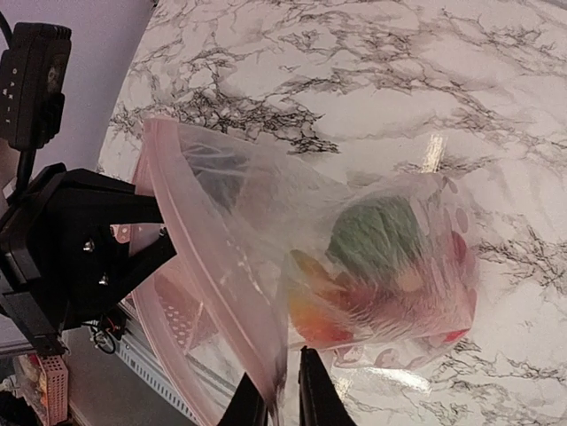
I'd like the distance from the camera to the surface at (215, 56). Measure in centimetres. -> 49.0 cm
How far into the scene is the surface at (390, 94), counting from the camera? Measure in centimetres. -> 35.4 cm
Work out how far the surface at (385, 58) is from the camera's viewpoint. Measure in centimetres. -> 35.7 cm
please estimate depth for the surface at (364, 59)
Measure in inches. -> 14.6 in
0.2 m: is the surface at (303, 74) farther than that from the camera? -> yes
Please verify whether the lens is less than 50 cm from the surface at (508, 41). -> yes
